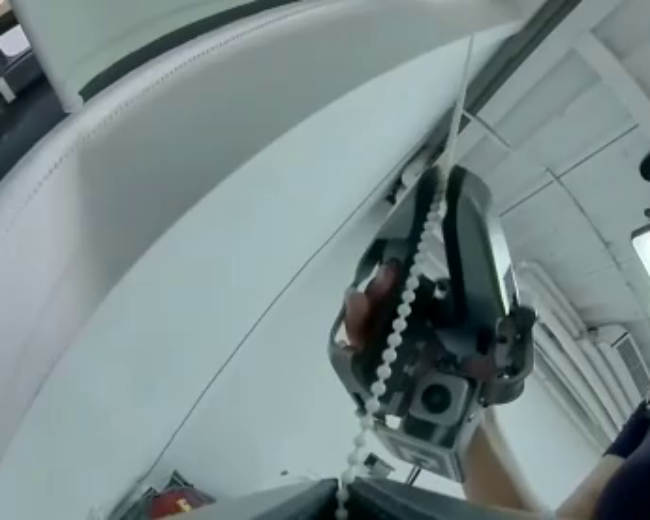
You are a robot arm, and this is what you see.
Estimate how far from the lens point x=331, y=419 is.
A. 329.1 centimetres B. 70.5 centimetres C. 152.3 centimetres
C
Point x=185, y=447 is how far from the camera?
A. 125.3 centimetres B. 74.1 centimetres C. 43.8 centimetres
A
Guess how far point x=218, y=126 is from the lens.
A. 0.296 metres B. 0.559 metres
A
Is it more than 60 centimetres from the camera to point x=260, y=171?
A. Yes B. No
B
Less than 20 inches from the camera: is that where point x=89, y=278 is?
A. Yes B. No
A
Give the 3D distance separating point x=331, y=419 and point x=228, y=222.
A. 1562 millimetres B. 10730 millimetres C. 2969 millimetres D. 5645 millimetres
A
